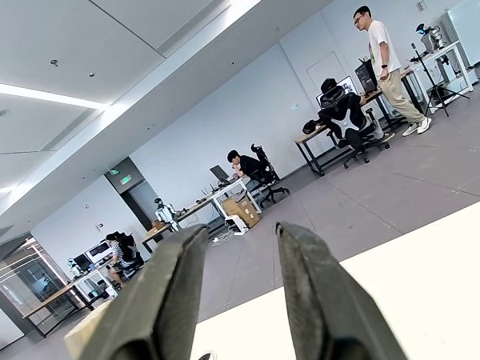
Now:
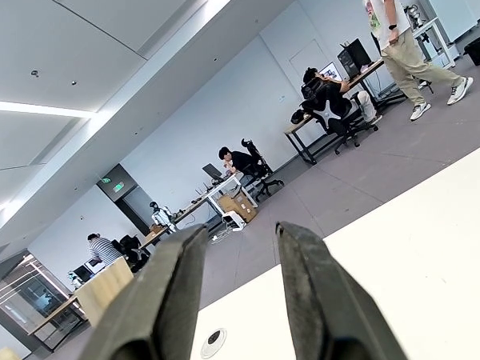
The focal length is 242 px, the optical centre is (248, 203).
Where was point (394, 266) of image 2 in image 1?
[395, 314]
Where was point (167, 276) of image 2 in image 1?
on the gripper
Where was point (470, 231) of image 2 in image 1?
[474, 289]
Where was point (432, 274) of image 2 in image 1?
[432, 330]
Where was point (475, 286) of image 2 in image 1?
[474, 351]
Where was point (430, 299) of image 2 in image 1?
[428, 359]
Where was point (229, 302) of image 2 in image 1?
[223, 322]
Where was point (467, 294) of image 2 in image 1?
[465, 359]
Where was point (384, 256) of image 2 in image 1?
[385, 301]
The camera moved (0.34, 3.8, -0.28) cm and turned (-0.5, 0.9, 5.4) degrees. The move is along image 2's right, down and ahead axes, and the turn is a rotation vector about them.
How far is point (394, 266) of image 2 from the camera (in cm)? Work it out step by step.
Same point in image 1: (395, 314)
Lens distortion: small
With the camera's turn undone = (395, 314) rotated by (0.5, -0.9, -5.4) degrees = (399, 296)
Parallax in y = 296 - 266 = 30 px
Pixels from centre = 296 - 203 = 93 px
Depth = (focal length * move down - pixels from centre * move ahead) / parallax = (242 * 3.8 - 93 * (-0.28)) / 30 = (919.6 - (-26.04)) / 30 = 945.64 / 30 = 31.5 cm
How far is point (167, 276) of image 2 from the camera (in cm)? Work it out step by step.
Same point in image 1: it moves with the camera, so can't triangulate
Depth ≈ 6.5 cm
